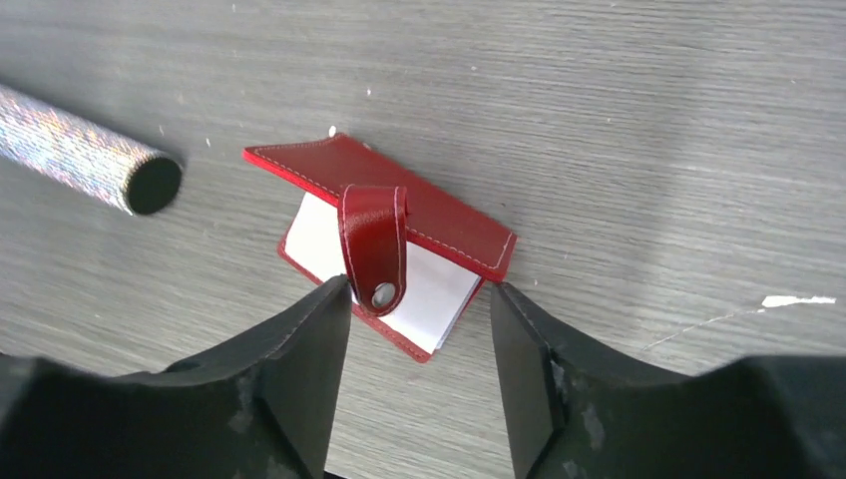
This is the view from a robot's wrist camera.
If the robot was trying to centre the glittery microphone, did its aim overshoot to the left?
No
Sweeping a ruler's edge bottom-to-top across the picture, which object does it meet first, the glittery microphone or the thin white card at (442, 283)?
The thin white card
From the camera's view, which side of the glittery microphone, left or right, is farther from the gripper?
Left
Scanning upward from the bottom edge of the image, which of the thin white card at (442, 283) or the glittery microphone do you hit last?
The glittery microphone
